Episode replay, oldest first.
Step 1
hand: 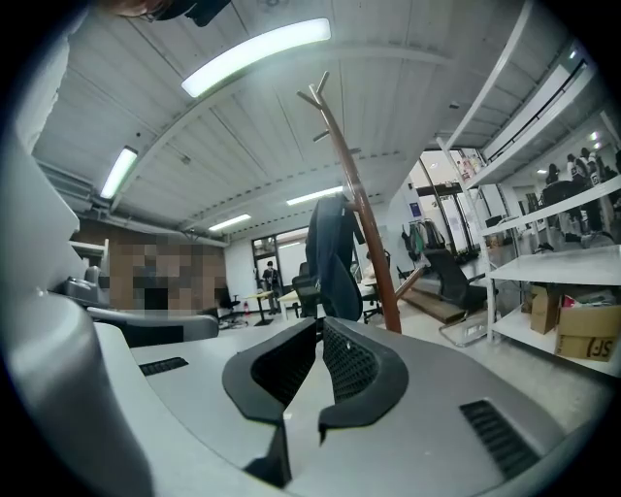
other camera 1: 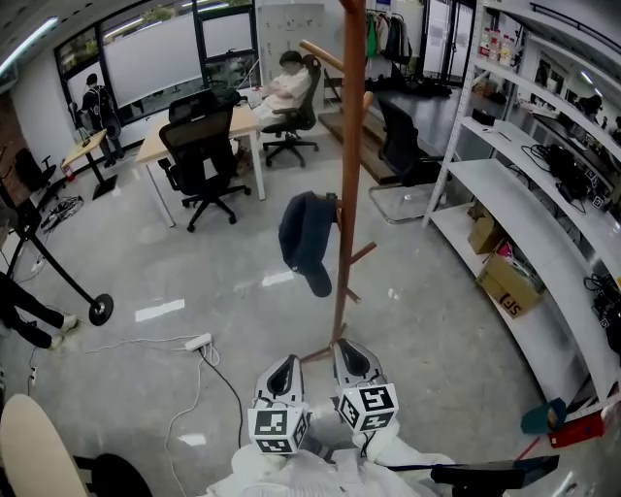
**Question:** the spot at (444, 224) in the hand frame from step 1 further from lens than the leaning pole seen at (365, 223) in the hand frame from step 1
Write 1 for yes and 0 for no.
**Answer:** 1

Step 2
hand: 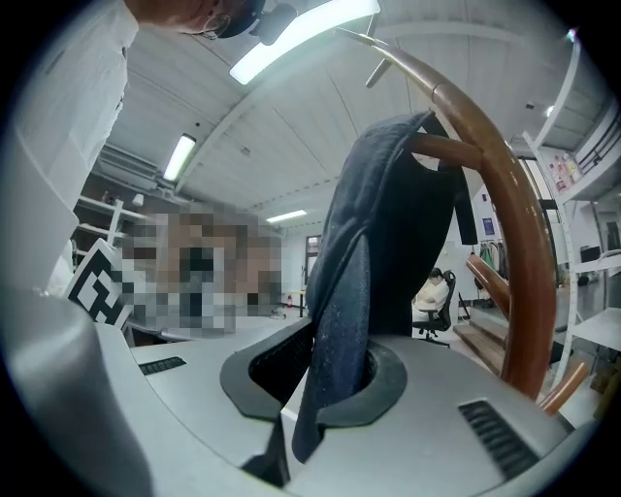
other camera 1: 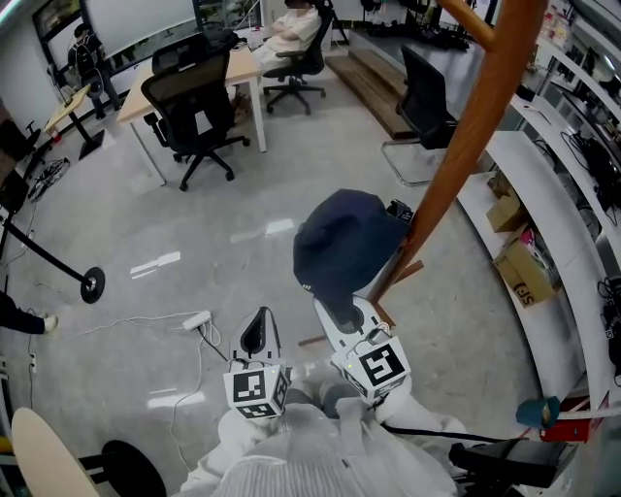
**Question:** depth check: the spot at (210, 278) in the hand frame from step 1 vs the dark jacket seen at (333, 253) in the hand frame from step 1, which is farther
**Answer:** Farther: the spot at (210, 278) in the hand frame from step 1

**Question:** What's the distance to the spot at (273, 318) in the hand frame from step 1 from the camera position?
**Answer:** Maybe 352 cm.

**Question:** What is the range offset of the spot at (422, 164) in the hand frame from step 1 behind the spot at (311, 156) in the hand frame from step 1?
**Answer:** Around 138 cm deeper.

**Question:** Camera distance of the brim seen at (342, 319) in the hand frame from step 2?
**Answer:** It's about 7 cm away.

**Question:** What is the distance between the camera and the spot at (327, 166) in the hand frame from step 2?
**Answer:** That's 233 cm.

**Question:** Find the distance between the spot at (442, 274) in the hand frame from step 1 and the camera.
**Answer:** Looks like 124 cm.

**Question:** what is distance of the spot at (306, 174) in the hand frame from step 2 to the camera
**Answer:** About 255 cm.

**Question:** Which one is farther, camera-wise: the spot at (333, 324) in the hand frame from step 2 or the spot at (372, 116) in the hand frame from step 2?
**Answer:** The spot at (372, 116) in the hand frame from step 2.

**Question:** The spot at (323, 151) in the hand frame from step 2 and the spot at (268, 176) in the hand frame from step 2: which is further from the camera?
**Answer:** the spot at (268, 176) in the hand frame from step 2

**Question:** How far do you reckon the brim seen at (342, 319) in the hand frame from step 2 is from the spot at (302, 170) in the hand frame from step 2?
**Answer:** roughly 277 cm

